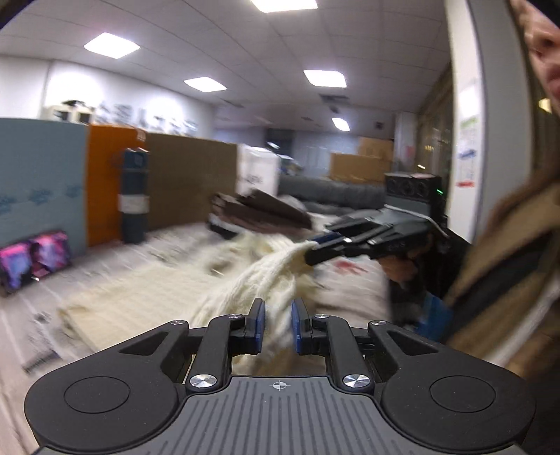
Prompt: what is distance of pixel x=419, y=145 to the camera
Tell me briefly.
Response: Pixel x=419, y=145 sits about 4086 mm away.

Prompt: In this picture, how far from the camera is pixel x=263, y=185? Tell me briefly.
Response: Pixel x=263, y=185 sits about 1142 mm away.

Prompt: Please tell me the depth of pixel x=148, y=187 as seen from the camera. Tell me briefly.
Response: 656 mm.

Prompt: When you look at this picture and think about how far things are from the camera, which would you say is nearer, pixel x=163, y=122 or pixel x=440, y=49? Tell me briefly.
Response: Pixel x=440, y=49 is the nearer one.

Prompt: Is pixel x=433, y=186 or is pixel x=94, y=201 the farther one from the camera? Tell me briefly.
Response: It would be pixel x=94, y=201.

